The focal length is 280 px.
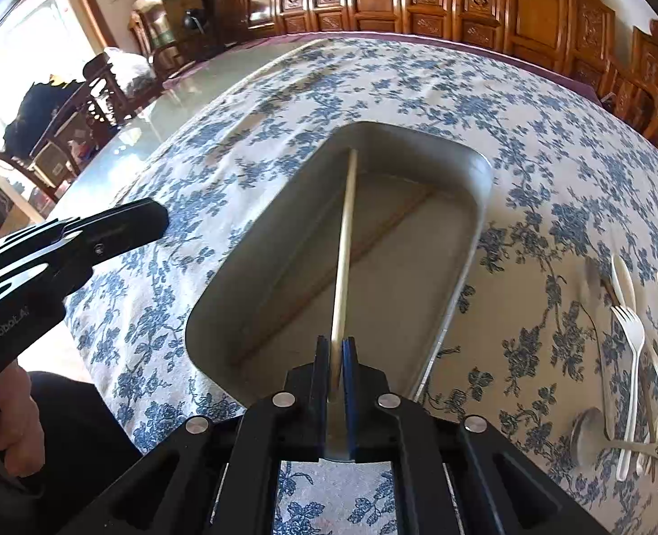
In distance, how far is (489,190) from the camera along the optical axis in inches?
5.90

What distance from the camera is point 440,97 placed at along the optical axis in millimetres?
306

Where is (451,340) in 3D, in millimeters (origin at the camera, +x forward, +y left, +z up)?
(160, -78, -46)

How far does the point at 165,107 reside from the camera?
505 millimetres

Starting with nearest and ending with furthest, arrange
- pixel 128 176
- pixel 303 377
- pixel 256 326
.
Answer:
pixel 303 377 → pixel 256 326 → pixel 128 176

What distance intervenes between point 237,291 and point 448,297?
0.136 m

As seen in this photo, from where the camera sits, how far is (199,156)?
0.316 m

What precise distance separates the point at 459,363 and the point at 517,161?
222mm

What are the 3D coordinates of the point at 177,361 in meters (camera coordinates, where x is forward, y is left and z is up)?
(0.183, 0.118, -0.072)

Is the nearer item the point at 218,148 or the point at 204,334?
the point at 204,334

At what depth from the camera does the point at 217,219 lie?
249 mm

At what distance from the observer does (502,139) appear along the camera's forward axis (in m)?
0.246

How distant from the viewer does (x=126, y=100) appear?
3.564 feet

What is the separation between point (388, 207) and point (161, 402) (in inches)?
9.38

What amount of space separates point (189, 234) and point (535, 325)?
30.4 cm

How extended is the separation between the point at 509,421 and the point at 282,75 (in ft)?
1.911

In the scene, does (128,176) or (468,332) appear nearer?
(468,332)

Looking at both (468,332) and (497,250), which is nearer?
(468,332)

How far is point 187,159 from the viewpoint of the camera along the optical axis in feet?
1.061

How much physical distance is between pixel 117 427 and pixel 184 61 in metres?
1.815

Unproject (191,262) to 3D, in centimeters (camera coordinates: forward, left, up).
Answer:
(22.3, 12.1, 0.5)

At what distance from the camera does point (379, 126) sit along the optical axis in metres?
0.196

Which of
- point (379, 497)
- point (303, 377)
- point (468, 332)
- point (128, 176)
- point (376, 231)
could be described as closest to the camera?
point (303, 377)
